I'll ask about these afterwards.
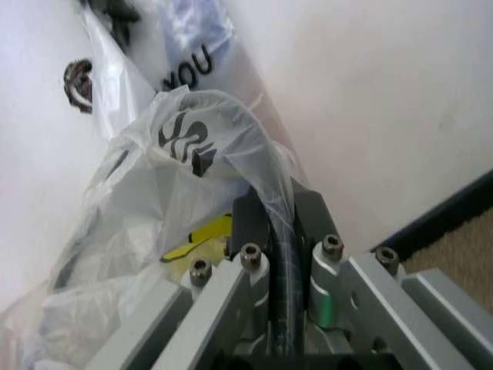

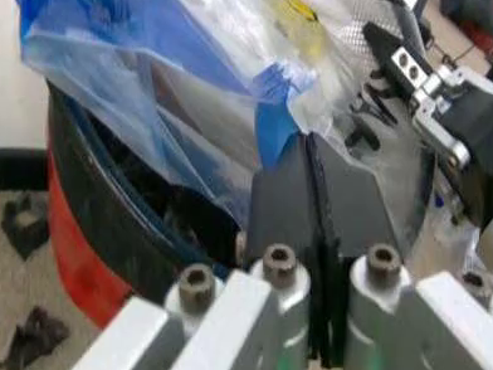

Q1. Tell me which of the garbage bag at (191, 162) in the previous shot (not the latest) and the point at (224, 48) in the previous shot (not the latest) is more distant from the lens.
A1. the point at (224, 48) in the previous shot (not the latest)

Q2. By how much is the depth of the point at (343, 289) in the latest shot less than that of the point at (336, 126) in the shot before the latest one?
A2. 29.8 cm

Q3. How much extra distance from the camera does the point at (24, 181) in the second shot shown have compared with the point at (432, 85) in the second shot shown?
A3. 30.6 cm

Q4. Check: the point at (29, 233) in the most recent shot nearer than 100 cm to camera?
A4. yep

